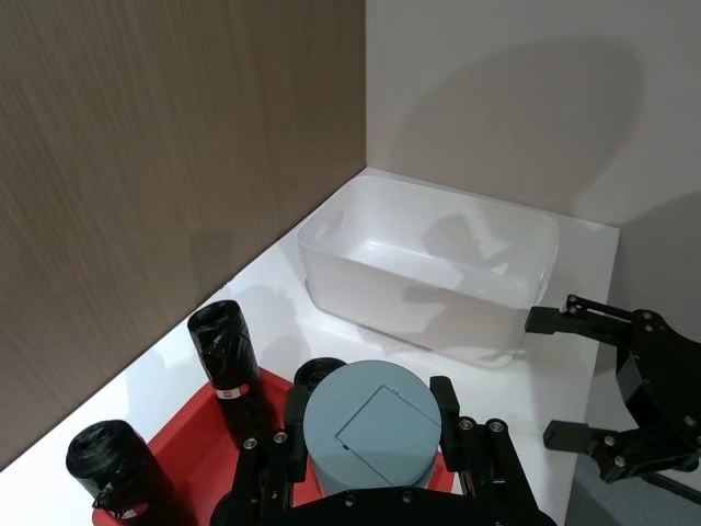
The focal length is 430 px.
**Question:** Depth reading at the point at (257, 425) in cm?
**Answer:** 41.2 centimeters.

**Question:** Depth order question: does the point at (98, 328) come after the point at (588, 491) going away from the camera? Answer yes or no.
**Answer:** No.

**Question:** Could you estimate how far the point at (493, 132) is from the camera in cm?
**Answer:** 73.4 centimeters.

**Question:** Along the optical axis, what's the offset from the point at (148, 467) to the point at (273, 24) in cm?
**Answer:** 25.5 centimeters.

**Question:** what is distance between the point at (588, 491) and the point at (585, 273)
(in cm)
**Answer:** 62.5 centimeters.

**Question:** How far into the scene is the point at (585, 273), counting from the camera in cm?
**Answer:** 63.2 centimeters.

